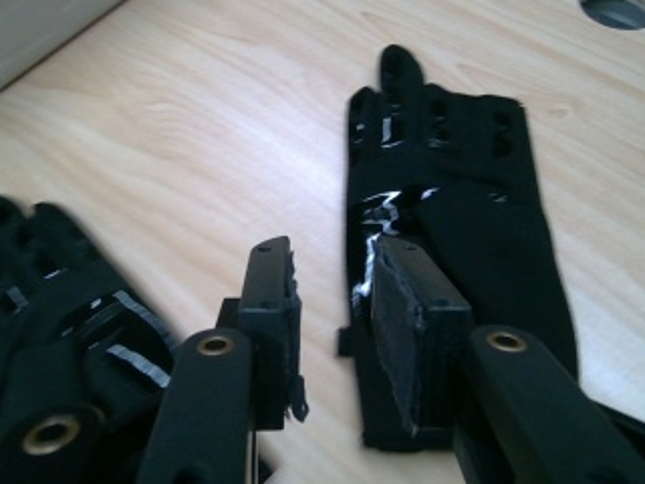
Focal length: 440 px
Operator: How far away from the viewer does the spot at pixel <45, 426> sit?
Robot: about 5.5 cm
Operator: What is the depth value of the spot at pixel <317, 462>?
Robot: about 18.6 cm
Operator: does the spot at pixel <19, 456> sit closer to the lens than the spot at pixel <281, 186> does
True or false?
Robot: true
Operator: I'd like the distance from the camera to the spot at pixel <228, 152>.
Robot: about 25.5 cm
